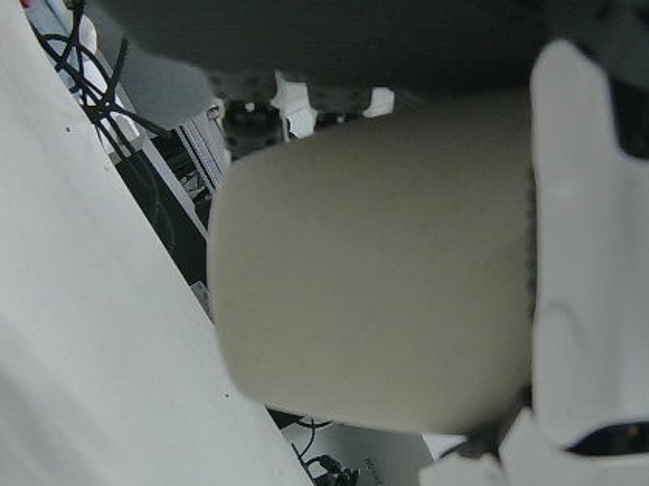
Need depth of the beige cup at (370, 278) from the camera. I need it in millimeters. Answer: 105 millimeters
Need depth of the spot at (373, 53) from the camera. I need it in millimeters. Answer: 93 millimeters
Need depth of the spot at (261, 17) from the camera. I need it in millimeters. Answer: 86 millimeters
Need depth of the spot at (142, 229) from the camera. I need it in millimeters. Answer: 570 millimeters
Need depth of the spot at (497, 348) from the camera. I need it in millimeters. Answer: 101 millimeters
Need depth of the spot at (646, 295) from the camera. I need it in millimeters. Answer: 75 millimeters
